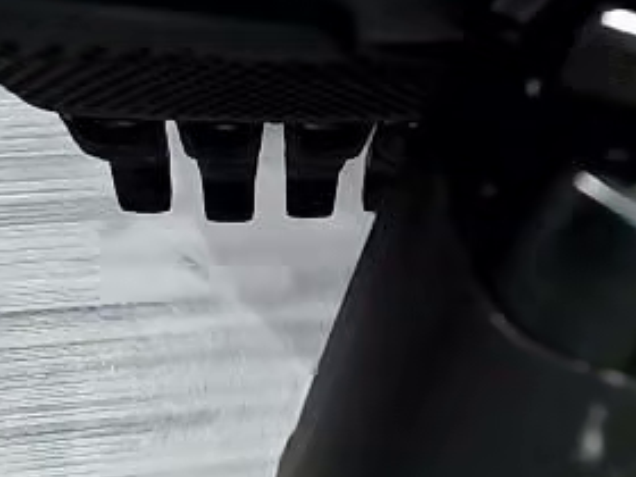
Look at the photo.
camera-to-point at (71, 96) distance: 2.6 inches
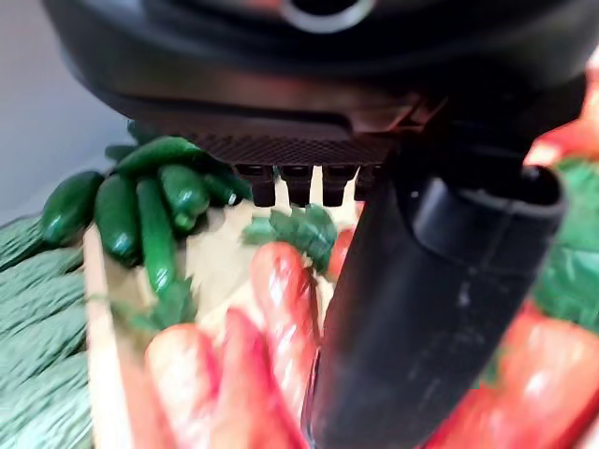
camera-to-point at (175, 308) distance: 8.5 inches
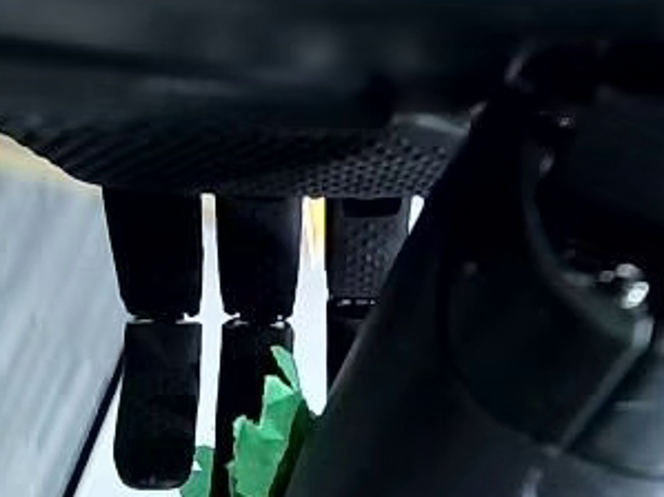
camera-to-point at (416, 360) distance: 2.2 inches
